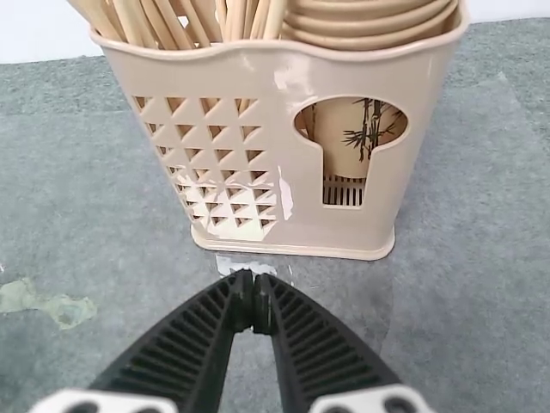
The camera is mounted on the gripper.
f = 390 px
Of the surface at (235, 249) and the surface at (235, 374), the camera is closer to the surface at (235, 374).
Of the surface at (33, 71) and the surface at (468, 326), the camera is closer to the surface at (468, 326).
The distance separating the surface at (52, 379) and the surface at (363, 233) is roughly twenty centimetres.
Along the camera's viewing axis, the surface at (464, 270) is twenty-five centimetres out.
